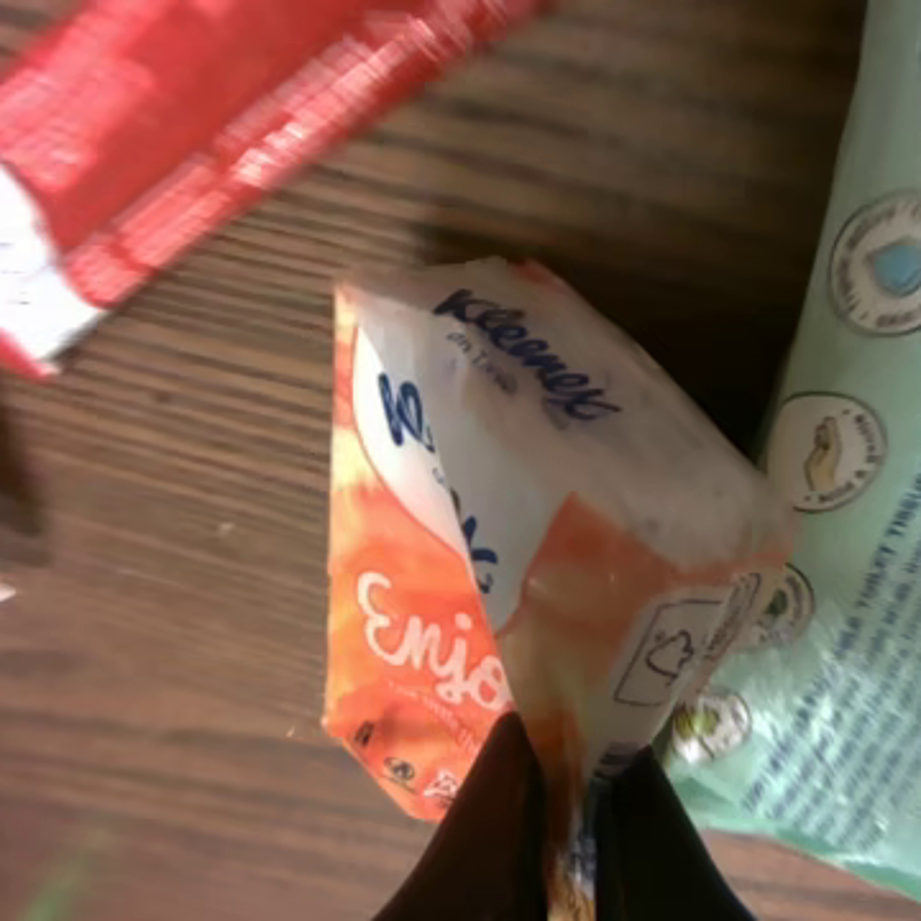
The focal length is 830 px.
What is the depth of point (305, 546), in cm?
14.0
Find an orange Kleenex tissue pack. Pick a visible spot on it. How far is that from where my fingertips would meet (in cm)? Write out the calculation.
Where the fingertips would meet: at (579, 761), depth ~ 9.5 cm
Orange Kleenex tissue pack: at (564, 535), depth ~ 7.0 cm
Ahead = object depth - fingertip depth = 7.0 - 9.5 = -2.5 cm
Right of the fingertips ~ -0.1 cm
Down from the fingertips ~ -2.8 cm
Total distance = sqrt(ahead**2 + right**2 + down**2) = sqrt((-2.5)**2 + (-0.1)**2 + (-2.8)**2) = 3.8 cm
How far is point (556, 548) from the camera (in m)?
0.07
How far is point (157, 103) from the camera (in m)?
0.10
